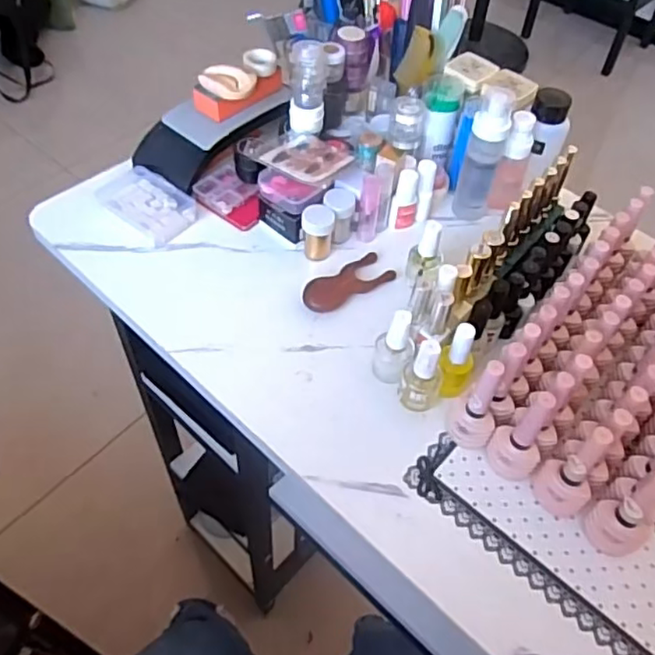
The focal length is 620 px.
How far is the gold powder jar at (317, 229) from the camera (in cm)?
59.1
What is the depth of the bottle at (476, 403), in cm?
45.2
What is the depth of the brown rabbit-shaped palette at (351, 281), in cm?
58.1
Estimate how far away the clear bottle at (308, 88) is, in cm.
61.7
